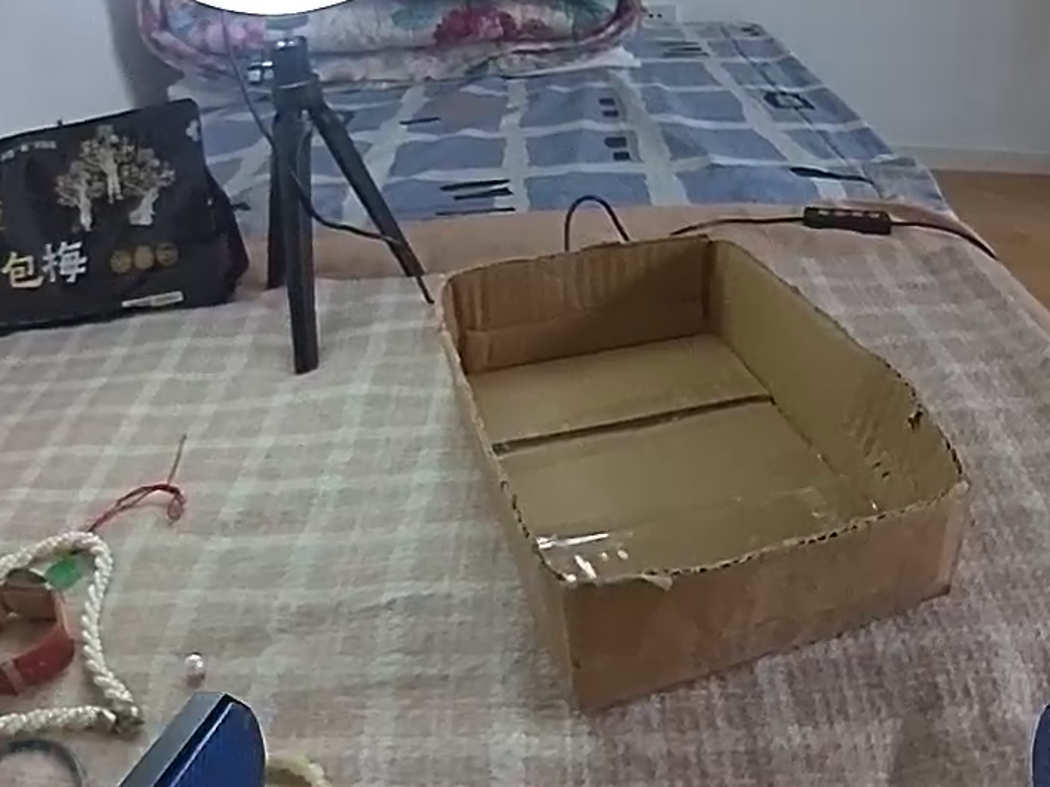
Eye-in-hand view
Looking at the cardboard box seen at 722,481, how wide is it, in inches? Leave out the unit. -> 7.4
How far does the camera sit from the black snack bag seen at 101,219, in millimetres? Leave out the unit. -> 556
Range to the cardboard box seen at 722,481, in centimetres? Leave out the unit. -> 42.7
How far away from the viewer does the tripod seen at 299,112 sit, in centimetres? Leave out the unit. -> 51.4
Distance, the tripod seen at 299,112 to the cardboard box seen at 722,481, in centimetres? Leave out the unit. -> 34.5
